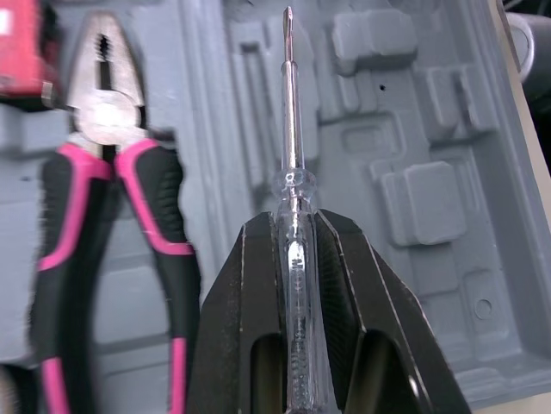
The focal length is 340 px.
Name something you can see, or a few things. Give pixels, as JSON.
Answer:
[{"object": "clear-handled screwdriver", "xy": [292, 172]}]

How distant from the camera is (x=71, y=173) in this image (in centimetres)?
11.4

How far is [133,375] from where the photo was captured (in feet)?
0.409

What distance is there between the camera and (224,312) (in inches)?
2.37

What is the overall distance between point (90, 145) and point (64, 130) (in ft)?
0.047

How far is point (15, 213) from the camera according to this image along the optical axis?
0.128m

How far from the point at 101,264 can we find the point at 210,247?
4.6 centimetres

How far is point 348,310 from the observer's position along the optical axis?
61 mm

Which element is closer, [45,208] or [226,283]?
[226,283]

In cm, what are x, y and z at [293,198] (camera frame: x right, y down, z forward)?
(0.5, -0.2, 10.3)

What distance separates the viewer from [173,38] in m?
0.124

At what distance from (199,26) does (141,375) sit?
5.17 inches

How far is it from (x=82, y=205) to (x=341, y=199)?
96mm

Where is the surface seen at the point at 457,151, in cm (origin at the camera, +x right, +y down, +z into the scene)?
(7.9, -2.4, 14.7)

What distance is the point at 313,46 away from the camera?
0.141 m

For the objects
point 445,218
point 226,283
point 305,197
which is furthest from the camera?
point 445,218

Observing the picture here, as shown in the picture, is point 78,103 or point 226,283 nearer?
point 226,283

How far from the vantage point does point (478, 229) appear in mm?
137
